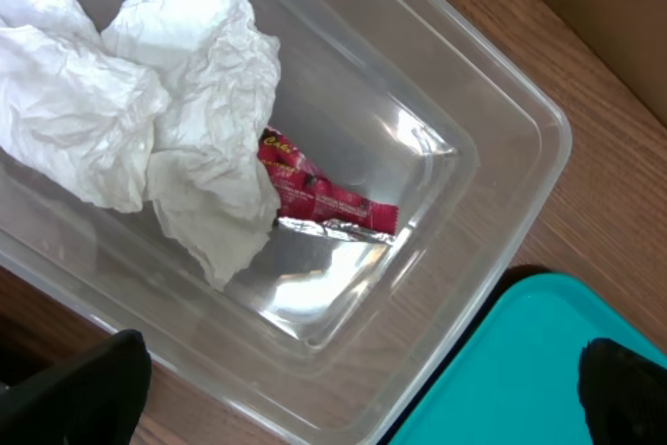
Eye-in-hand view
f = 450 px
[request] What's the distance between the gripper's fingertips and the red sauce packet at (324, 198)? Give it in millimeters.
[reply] 165 millimeters
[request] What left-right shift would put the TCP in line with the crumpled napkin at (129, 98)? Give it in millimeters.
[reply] left 119 millimeters
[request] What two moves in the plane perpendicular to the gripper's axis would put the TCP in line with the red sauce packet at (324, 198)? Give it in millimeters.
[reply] left 23 millimeters / down 41 millimeters
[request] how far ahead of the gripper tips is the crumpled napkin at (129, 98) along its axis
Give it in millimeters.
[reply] 155 millimeters
